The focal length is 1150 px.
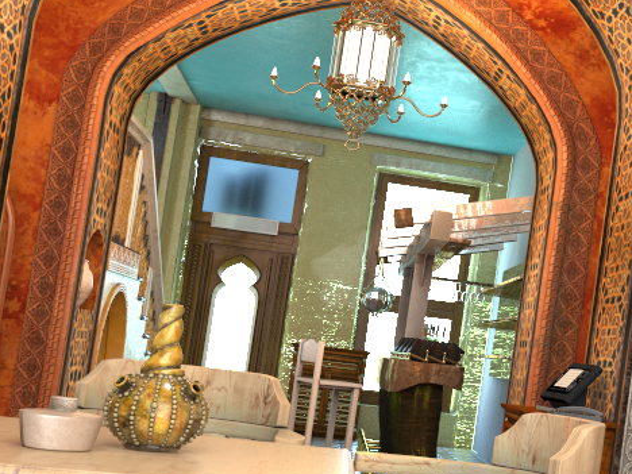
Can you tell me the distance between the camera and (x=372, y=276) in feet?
57.0

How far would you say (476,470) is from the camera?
126 inches

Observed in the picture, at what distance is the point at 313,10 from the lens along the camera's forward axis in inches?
425

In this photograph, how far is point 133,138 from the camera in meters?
11.5

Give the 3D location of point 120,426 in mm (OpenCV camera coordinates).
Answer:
(-412, 424, 2732)

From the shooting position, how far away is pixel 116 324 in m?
11.9

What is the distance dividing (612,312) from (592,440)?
4230mm

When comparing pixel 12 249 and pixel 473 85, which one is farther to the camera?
pixel 473 85

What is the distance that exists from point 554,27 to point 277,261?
844 cm

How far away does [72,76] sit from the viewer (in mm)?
9629

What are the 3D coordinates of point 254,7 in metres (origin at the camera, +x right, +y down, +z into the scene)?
(-0.50, -1.91, 10.25)

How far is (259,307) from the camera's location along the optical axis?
1748 centimetres

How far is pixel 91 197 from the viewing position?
9.69 m

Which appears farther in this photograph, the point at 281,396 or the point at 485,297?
the point at 485,297

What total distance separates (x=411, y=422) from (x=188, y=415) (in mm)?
8288

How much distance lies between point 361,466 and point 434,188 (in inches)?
569

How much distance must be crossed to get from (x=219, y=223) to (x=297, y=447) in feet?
46.8

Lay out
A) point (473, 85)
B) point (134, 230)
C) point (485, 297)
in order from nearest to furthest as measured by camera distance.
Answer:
point (134, 230) → point (473, 85) → point (485, 297)

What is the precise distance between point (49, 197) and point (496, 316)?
8.41m

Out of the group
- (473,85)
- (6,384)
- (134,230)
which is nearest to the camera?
(6,384)

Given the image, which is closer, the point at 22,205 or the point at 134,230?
the point at 22,205

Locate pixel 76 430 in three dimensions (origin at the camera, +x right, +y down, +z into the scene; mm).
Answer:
(-480, 410, 2607)

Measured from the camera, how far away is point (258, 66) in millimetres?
14341
